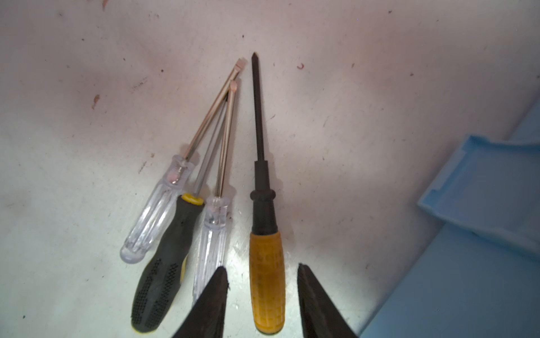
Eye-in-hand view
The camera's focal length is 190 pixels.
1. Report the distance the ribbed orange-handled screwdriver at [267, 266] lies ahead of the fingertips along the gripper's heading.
1.2 cm
